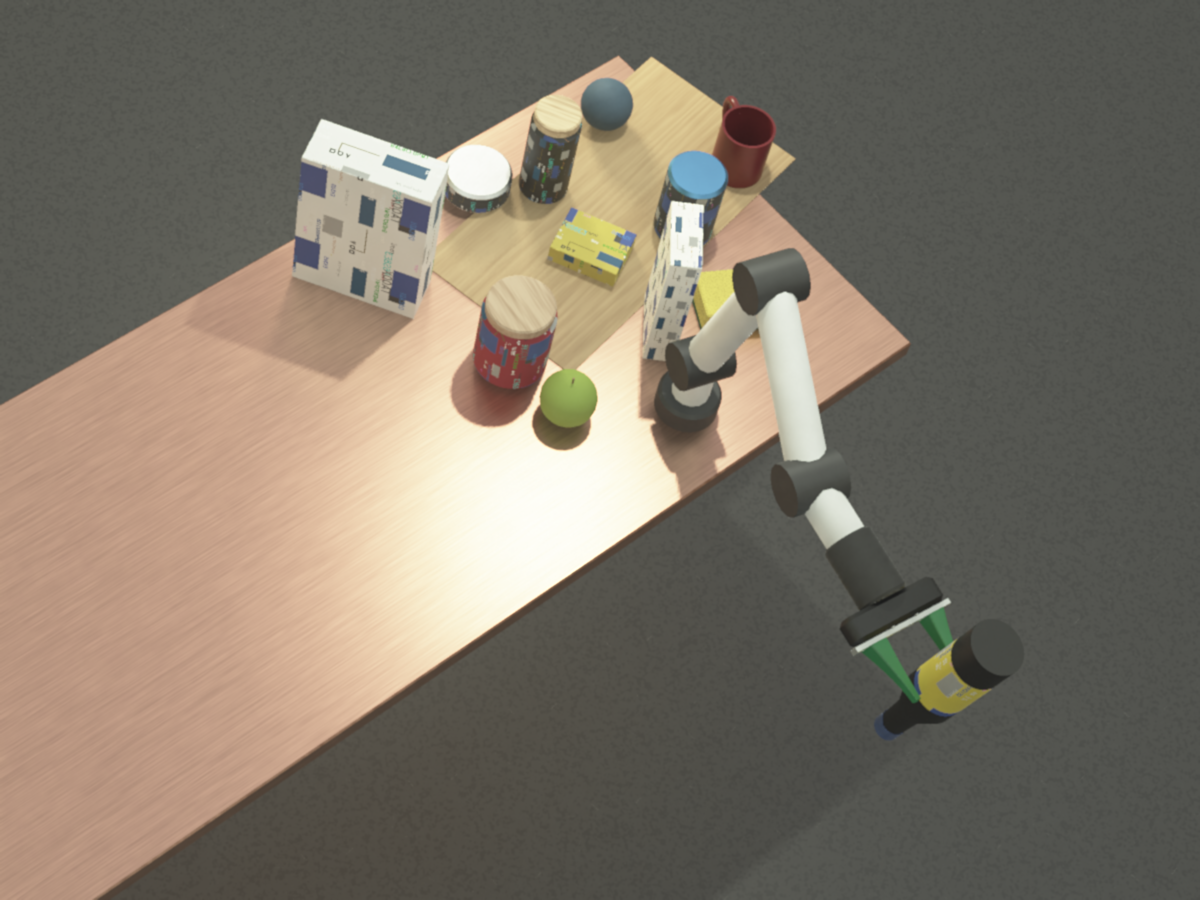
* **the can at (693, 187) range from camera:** 2.99 m.
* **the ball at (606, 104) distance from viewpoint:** 3.11 m.
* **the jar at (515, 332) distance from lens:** 2.83 m.
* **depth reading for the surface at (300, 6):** 4.04 m.
